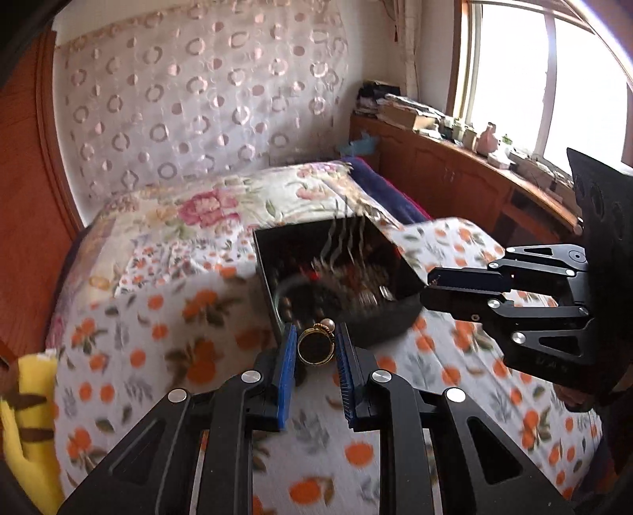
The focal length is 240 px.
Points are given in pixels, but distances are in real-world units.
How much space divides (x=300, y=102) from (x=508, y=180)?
62.37 inches

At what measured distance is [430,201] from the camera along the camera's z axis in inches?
56.74

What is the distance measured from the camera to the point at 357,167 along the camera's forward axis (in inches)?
49.17

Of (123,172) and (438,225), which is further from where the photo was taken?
(123,172)

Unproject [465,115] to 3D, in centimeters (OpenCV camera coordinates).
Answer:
(118.5, -122.2, 136.4)

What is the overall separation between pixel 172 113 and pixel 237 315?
5.986ft

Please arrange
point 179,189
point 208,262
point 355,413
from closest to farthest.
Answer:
point 355,413, point 208,262, point 179,189

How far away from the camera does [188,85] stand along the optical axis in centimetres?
117.3

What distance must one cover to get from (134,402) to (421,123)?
1.867 m

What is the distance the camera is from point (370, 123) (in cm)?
168.8

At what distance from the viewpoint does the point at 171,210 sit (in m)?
0.890

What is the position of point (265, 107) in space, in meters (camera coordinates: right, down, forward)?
(-0.388, -1.249, 1.544)

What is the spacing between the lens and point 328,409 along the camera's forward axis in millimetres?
165

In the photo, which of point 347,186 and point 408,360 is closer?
point 408,360

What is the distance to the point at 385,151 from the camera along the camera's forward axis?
1.667 metres

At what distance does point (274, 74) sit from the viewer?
138.1 cm

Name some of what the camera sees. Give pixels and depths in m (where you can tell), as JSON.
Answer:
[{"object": "open black box", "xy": [268, 273]}, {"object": "wooden cabinet", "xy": [455, 173], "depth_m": 1.191}, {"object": "small pearl", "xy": [328, 324]}, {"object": "floral quilt", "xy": [205, 213], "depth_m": 0.877}, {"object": "yellow plush toy", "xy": [24, 416]}, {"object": "orange-print cloth", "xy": [157, 356], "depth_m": 0.183}]

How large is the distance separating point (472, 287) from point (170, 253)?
80.2 centimetres
